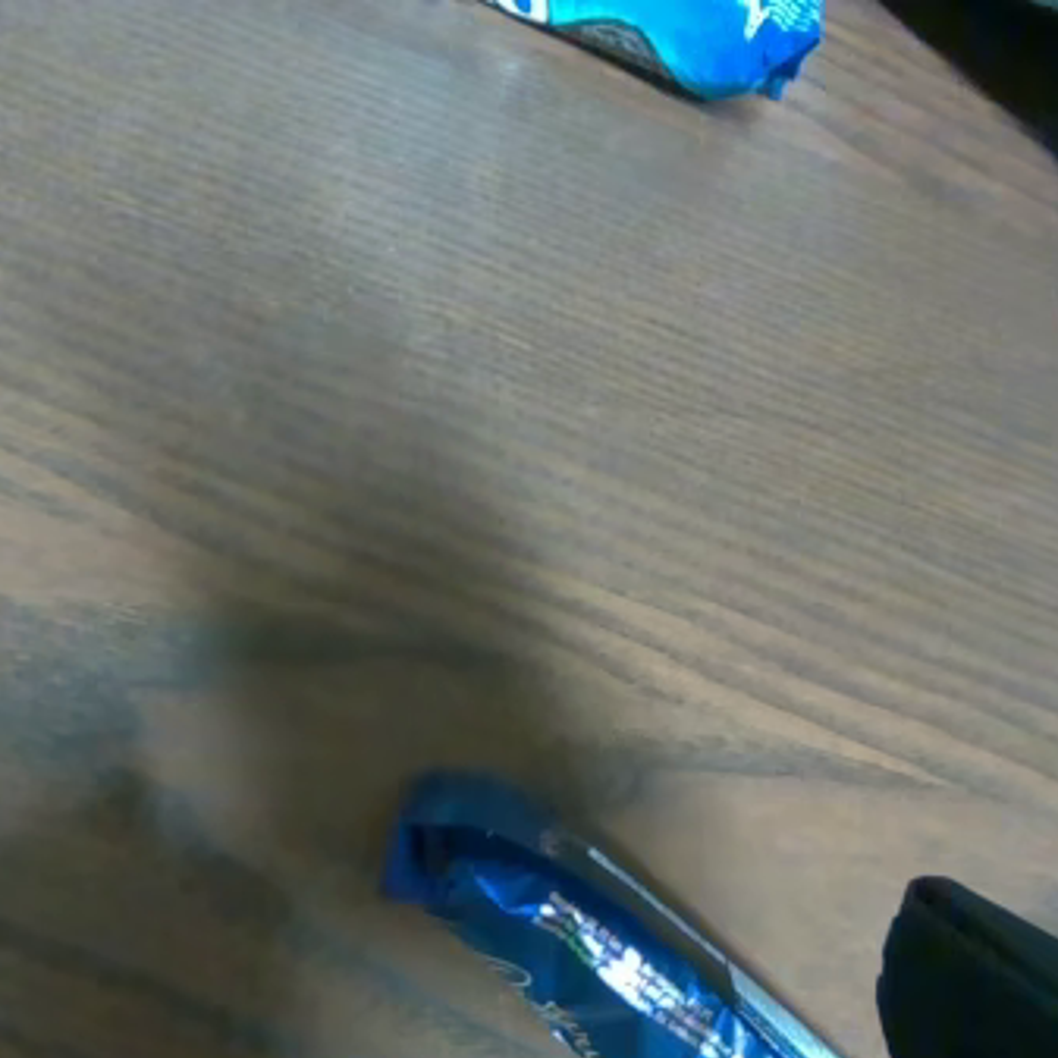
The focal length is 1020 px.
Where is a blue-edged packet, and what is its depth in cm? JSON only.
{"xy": [645, 1003], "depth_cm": 18.1}
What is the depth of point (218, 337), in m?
0.228
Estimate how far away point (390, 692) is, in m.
0.208
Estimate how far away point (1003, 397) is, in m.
0.279
